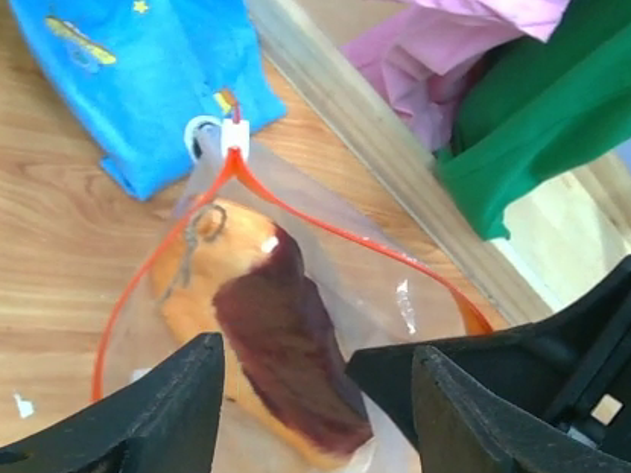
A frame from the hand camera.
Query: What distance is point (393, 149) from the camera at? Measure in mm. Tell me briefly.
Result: In this image, the depth of point (393, 149) is roughly 497 mm.
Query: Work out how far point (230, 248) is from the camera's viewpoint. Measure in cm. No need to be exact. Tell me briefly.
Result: The depth of point (230, 248) is 24 cm.
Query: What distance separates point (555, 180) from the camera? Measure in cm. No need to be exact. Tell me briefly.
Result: The depth of point (555, 180) is 66 cm.
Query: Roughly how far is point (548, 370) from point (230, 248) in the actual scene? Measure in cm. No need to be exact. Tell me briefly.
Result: A string stretched from point (548, 370) to point (230, 248) would measure 12 cm.
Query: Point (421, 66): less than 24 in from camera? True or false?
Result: true
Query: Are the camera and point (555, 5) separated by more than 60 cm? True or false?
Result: false
